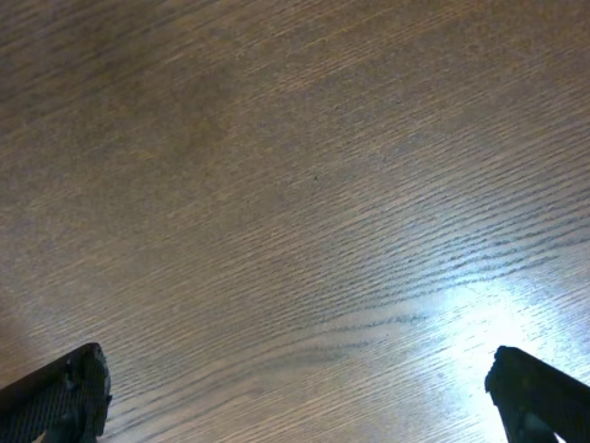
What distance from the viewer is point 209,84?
18.3 cm

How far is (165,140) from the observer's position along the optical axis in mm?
187

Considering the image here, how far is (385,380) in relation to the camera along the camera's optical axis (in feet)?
0.717

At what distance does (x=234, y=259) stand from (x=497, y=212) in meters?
0.136

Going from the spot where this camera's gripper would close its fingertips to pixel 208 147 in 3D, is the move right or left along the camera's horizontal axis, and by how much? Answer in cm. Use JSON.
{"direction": "left", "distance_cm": 4.1}

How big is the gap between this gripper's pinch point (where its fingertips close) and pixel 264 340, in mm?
119

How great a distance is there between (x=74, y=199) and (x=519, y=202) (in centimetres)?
22.0

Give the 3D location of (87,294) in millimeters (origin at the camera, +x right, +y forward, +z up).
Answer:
(-104, 200, -37)

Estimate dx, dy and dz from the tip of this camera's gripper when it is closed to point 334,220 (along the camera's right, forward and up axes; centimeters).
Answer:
(1.9, 10.4, 3.5)

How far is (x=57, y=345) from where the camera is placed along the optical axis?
204 mm

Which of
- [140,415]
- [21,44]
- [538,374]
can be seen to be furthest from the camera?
[140,415]

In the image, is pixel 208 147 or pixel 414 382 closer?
pixel 208 147

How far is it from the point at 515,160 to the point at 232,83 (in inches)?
5.66

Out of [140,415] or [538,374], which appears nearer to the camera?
[538,374]

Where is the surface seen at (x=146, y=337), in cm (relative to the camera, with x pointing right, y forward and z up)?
(-7.6, 20.6, -6.0)

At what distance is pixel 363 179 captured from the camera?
19.5 centimetres

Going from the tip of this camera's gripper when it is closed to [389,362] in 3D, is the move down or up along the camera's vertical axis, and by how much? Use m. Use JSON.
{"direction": "down", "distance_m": 0.042}

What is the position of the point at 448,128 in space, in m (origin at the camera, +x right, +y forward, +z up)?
(0.074, 0.193, 0.045)

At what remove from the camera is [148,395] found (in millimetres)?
212

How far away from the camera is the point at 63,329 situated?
0.202 m

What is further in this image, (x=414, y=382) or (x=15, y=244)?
(x=414, y=382)

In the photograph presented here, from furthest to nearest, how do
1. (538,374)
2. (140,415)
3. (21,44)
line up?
(140,415) > (21,44) > (538,374)

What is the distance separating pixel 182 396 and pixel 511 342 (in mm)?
182

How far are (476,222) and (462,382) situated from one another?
9.1cm

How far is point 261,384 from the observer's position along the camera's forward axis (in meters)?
0.215

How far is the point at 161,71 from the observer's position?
18.1cm

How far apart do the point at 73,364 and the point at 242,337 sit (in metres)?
0.132
